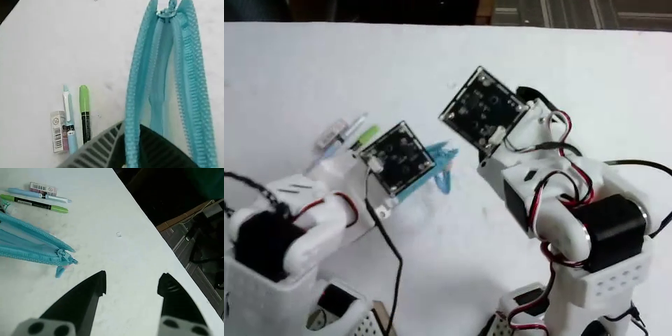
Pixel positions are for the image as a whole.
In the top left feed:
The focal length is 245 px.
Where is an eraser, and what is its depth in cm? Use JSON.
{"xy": [58, 132], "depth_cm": 35.3}
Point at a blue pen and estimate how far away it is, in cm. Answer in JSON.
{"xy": [69, 121], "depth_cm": 35.6}
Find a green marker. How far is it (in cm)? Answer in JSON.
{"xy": [84, 113], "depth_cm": 35.1}
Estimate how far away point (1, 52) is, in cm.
45.3
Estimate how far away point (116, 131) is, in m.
0.121
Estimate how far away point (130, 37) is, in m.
0.367
